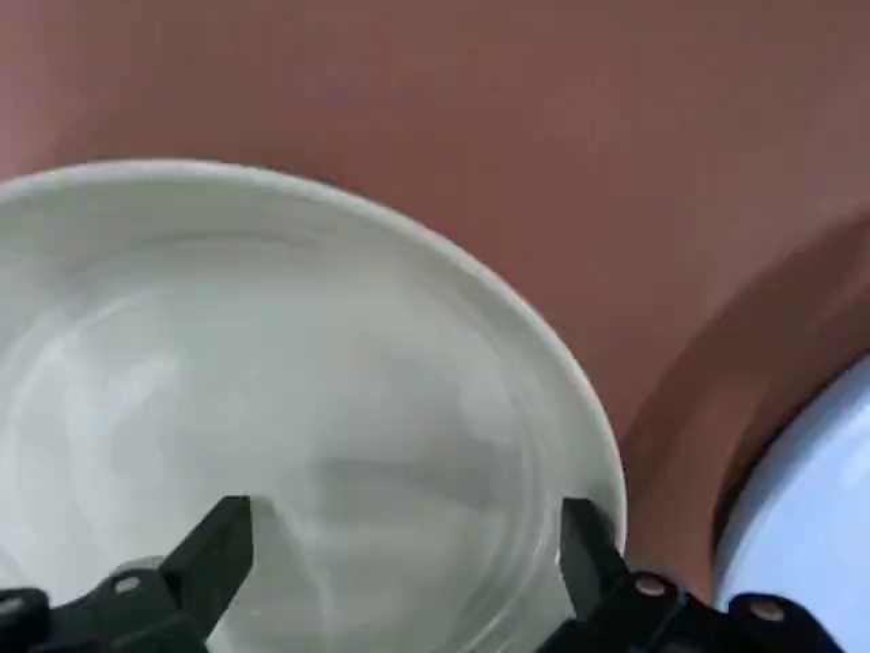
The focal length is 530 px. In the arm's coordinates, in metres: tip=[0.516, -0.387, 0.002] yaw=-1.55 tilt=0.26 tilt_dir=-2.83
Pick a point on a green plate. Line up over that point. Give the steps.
Green plate: at (272, 381)
Going straight down, the gripper lands at: (409, 505)
Error right in the image ~ -0.035 m
Error up in the image ~ 0.042 m
Image right, in the arm's axes = (cos(yaw), sin(yaw)) = (cos(-1.55), sin(-1.55)) = (0.021, -1.000)
Image up, in the arm's axes = (-sin(yaw), cos(yaw)) = (1.000, 0.021)
Move = error right * image right + error up * image up = -0.035 * (0.021, -1.000) + 0.042 * (1.000, 0.021) = (0.041, 0.036) m
Goal = tip + move = (0.516, -0.387) + (0.041, 0.036) = (0.557, -0.351) m
Length of the move = sqrt(0.041**2 + 0.036**2) = 0.055 m
Lined up before moving (within 0.02 m)? 0.055 >= 0.02, so no
